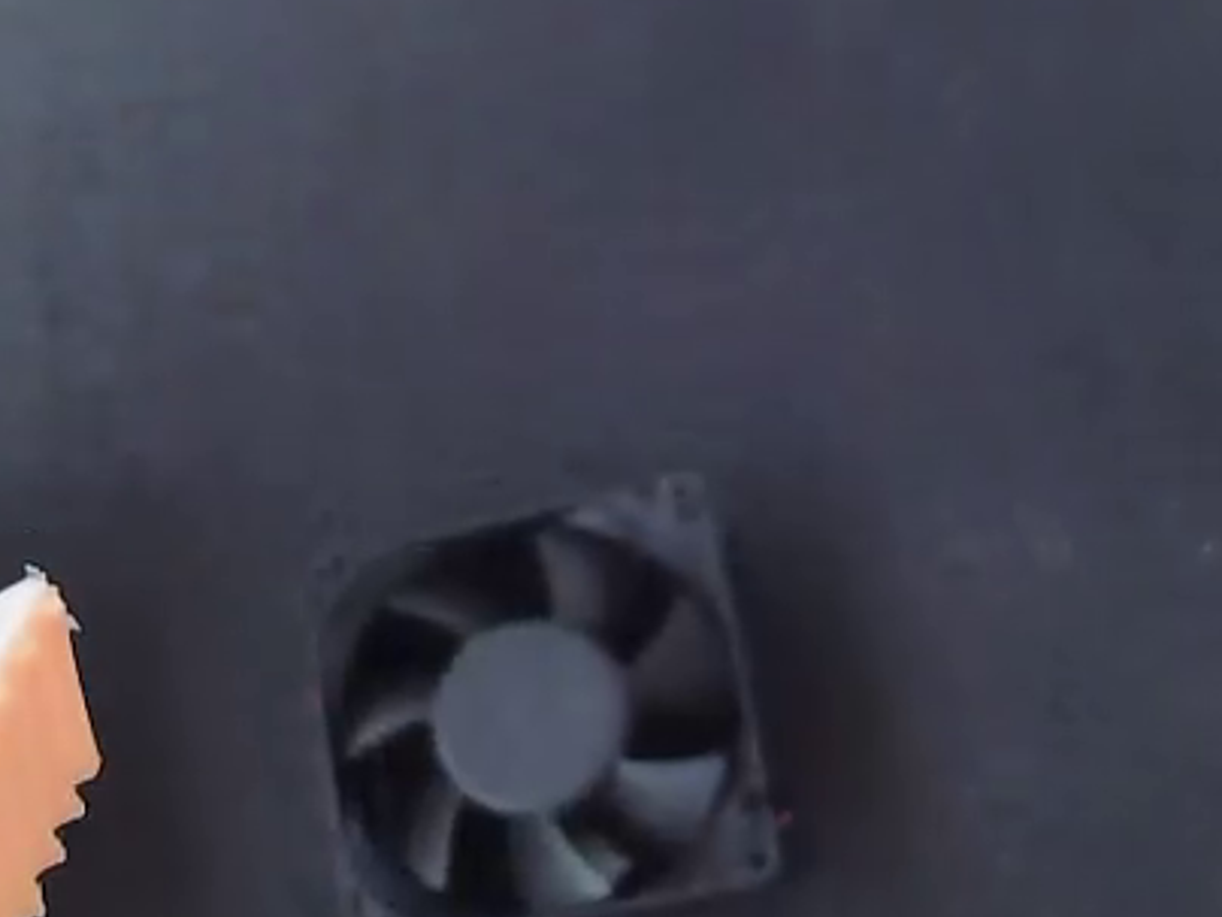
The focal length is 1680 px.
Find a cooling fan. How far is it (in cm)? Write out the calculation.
Position in the image: (536, 679)
Edge pixels: (334, 753), (744, 676)
Size in pixels = sqrt((744 - 334)^2 + (753 - 676)^2) = 417 px
Actual size: about 9.0 cm
Depth = focal length * actual size / size in pixels = 1680 * 9.0 / 417 = 36.3 cm
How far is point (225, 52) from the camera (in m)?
0.466
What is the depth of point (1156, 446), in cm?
37.4
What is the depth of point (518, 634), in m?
0.350
